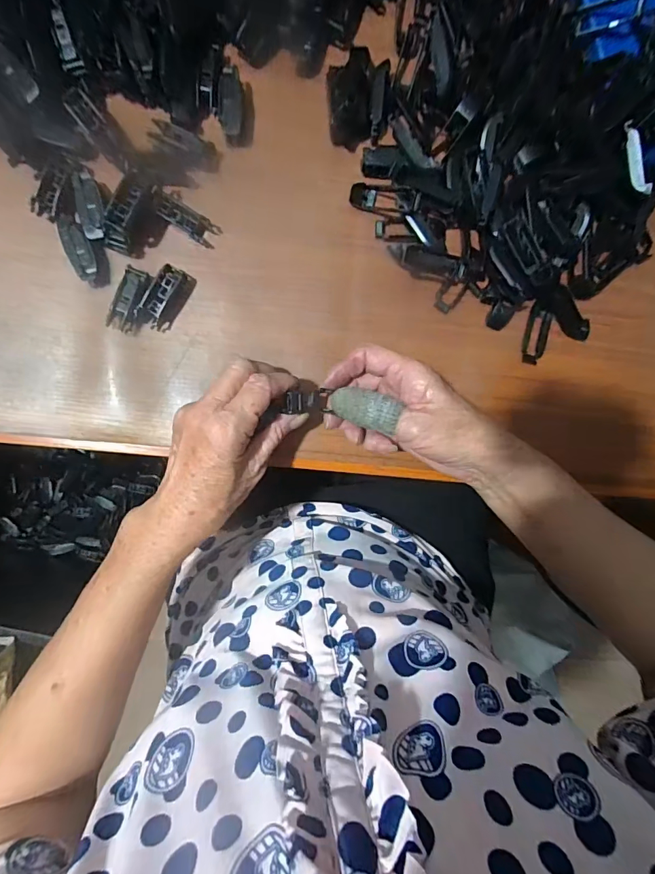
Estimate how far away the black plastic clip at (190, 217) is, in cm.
32.5
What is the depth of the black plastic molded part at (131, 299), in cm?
32.4
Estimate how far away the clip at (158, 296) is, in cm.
32.8
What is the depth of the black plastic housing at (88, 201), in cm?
31.3
